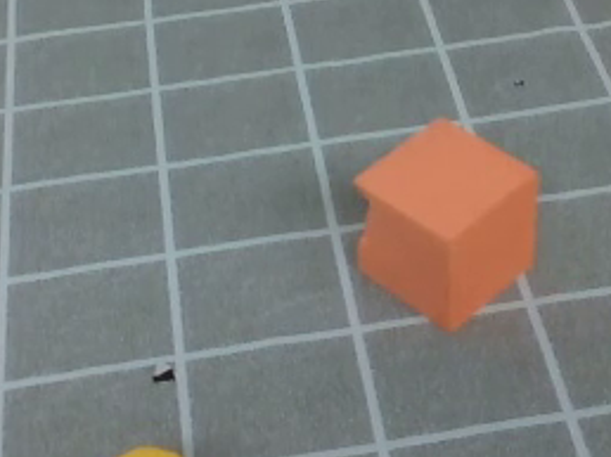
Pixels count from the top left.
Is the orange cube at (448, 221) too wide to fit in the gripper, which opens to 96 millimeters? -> No.
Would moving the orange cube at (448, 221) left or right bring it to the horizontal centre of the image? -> Left.
